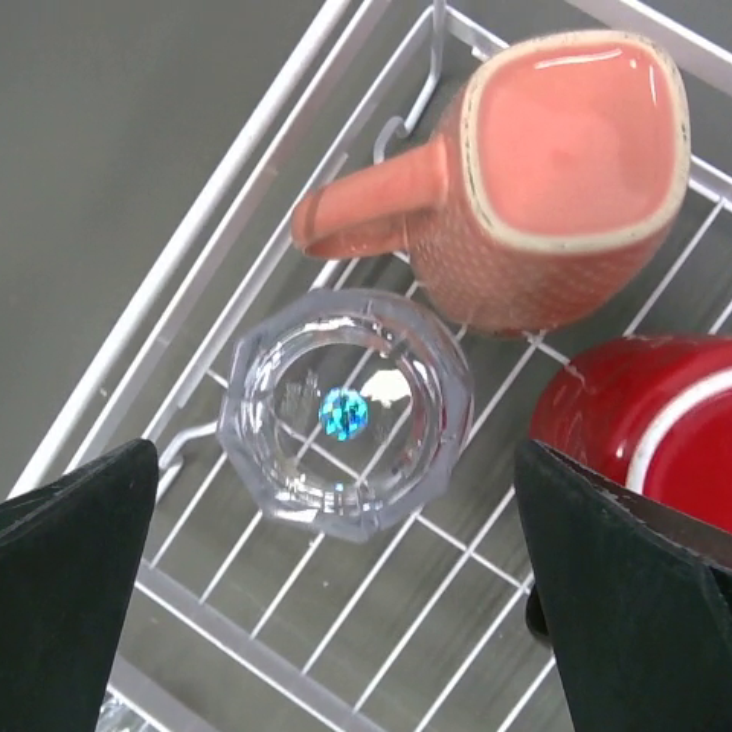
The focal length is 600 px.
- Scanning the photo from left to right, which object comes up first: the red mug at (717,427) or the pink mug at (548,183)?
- the pink mug
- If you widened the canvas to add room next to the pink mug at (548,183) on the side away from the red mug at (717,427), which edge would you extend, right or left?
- left
